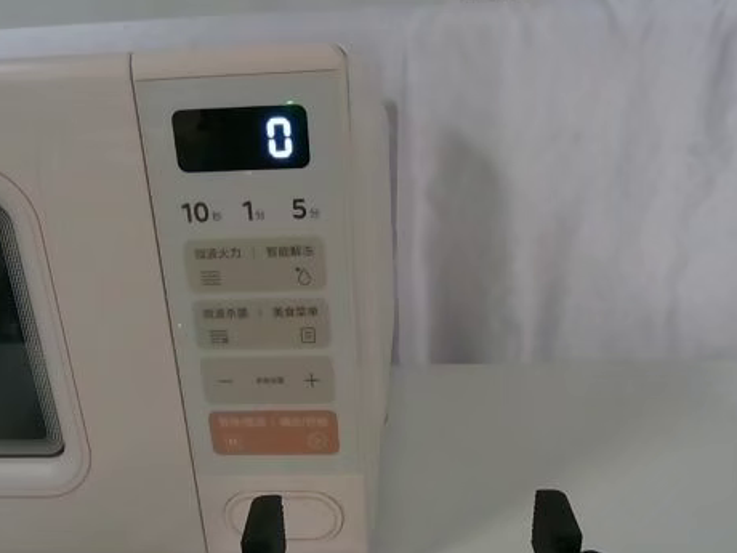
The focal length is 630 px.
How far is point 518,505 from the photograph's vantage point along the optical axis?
1.198ft

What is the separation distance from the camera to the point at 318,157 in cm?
24.9

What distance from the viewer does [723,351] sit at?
616mm

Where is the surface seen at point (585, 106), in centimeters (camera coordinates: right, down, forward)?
(19.3, -15.0, 56.2)

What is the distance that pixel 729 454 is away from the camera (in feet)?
1.324

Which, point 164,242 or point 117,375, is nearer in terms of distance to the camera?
point 164,242

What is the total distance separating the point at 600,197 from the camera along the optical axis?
0.584 m

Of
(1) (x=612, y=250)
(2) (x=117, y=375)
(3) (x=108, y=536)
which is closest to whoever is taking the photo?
(2) (x=117, y=375)

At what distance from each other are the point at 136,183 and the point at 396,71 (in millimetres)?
359

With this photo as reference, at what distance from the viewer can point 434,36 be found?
21.78 inches

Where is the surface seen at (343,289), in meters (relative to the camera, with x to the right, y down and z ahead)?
(-0.010, 0.006, 0.267)

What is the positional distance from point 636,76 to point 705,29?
0.214 feet

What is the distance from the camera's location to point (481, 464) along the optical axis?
40.6 cm

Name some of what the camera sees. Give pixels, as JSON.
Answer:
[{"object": "oval release button", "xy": [293, 518]}]

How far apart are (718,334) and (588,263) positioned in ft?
0.495

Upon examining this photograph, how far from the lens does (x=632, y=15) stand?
539mm

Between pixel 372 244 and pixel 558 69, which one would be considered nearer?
pixel 372 244

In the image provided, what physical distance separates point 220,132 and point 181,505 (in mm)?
180
